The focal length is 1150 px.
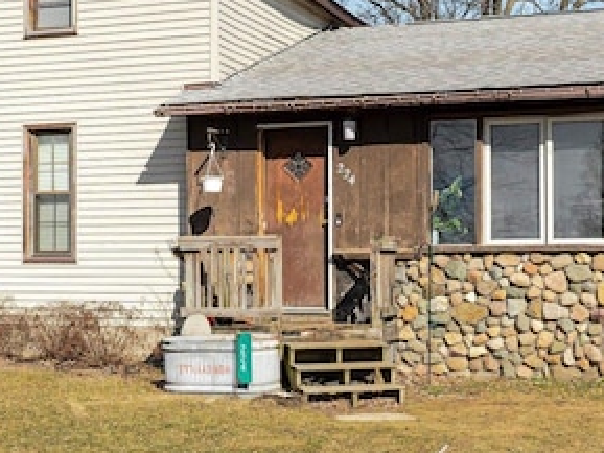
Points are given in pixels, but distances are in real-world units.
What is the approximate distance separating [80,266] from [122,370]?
1891 mm

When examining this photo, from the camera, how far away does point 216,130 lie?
1440 centimetres

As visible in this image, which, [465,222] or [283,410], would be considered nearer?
[283,410]

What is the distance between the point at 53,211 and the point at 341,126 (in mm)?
4329

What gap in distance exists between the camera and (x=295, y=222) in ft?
46.9

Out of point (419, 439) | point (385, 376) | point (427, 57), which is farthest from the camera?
point (427, 57)

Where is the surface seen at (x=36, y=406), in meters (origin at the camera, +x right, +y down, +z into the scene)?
(-2.59, 1.75, 11.43)

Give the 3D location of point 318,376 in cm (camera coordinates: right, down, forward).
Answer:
(18, 164, 1277)

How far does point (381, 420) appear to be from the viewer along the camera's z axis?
10654 mm

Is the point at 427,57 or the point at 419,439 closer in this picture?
the point at 419,439

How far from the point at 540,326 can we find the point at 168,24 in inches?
241

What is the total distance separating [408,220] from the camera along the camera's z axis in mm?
13503

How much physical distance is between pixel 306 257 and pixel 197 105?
7.62ft

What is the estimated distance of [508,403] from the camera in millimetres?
11447

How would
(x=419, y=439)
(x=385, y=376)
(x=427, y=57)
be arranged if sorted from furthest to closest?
(x=427, y=57) > (x=385, y=376) > (x=419, y=439)

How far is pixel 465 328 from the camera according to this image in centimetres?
1304

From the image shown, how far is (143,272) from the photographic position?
49.1 ft

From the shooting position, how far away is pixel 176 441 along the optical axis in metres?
9.52

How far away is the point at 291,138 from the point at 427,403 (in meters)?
4.15

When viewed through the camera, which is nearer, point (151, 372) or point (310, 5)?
point (151, 372)

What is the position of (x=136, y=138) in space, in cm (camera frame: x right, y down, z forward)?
(-216, -115, 1503)

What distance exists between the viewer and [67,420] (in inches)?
415

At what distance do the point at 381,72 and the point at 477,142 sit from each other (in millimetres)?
1782
